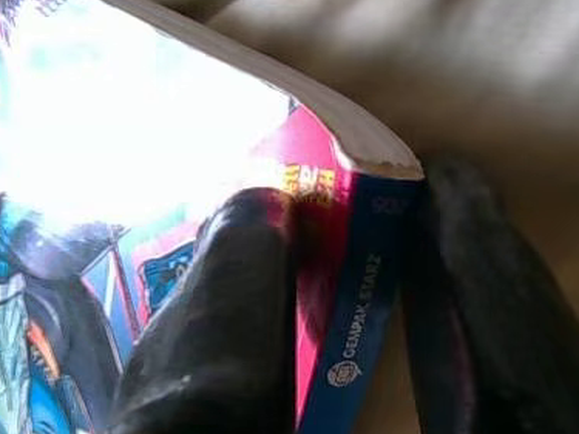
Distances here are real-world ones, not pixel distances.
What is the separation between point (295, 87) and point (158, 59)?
0.036 metres

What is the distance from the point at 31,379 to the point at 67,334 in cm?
3.7

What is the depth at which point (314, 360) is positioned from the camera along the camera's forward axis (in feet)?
0.308

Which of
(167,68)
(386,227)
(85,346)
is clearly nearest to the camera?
(386,227)

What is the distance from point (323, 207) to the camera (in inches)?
3.65

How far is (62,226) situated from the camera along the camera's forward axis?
16.9 centimetres

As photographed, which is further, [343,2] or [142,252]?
[142,252]

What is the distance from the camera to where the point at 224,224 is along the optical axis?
83 mm

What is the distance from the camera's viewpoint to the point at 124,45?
0.139m

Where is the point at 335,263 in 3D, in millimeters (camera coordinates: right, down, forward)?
(7, 7, 89)

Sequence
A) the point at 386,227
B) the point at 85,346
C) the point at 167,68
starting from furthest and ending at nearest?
the point at 85,346
the point at 167,68
the point at 386,227

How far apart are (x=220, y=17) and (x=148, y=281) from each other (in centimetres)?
5.9

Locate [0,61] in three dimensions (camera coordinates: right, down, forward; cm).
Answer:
(-7.9, -4.2, 17.9)

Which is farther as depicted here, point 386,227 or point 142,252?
point 142,252

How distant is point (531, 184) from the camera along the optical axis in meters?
0.089

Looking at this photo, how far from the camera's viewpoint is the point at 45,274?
0.182m

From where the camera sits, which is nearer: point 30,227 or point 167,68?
point 167,68

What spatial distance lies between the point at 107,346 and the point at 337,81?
0.323 ft

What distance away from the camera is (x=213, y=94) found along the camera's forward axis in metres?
0.120

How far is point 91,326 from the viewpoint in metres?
0.169

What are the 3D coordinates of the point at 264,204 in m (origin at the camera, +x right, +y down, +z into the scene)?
(-0.004, -0.002, 0.089)

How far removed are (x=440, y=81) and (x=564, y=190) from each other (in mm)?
25

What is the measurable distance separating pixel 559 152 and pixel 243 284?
51mm
